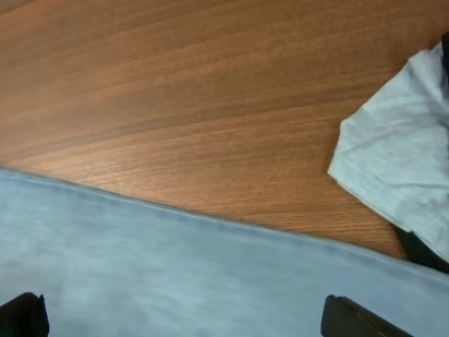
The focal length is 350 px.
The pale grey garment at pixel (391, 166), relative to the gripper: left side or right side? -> Right.
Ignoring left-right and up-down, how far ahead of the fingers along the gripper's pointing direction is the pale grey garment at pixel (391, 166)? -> 0.193 m.
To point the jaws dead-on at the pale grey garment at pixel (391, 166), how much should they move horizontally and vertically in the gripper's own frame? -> 0.166 m to the right, 0.035 m down.
